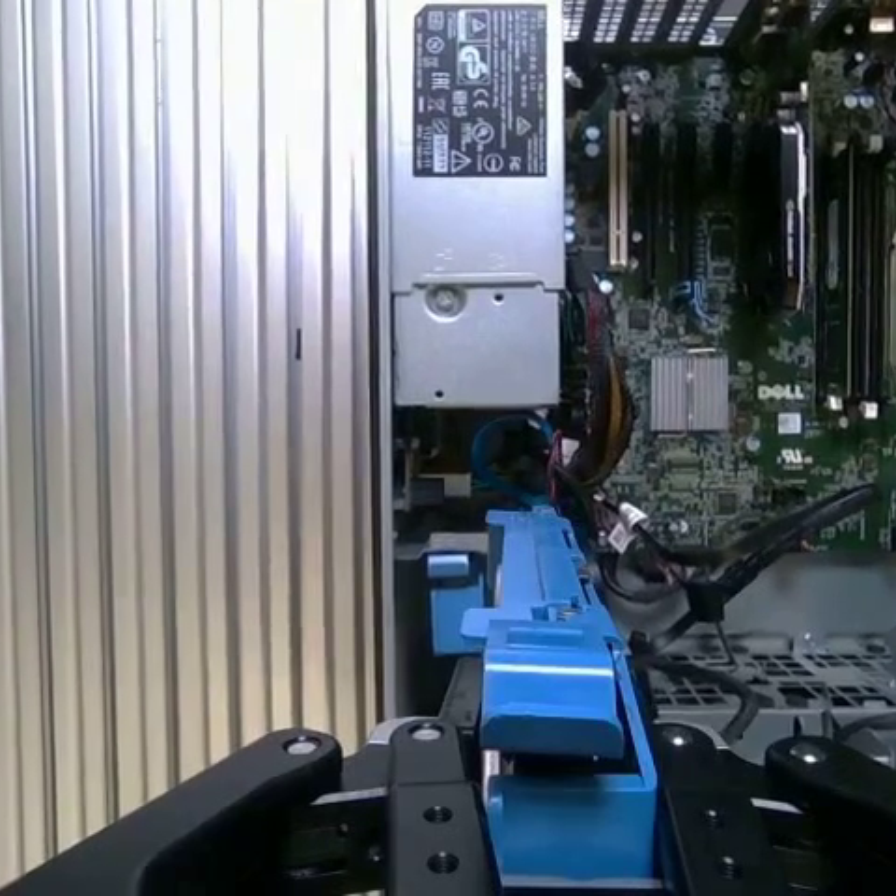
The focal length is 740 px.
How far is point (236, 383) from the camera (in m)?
0.446
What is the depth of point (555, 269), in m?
0.275
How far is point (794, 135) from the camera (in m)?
0.342
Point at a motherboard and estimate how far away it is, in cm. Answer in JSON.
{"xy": [799, 176], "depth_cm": 34.2}
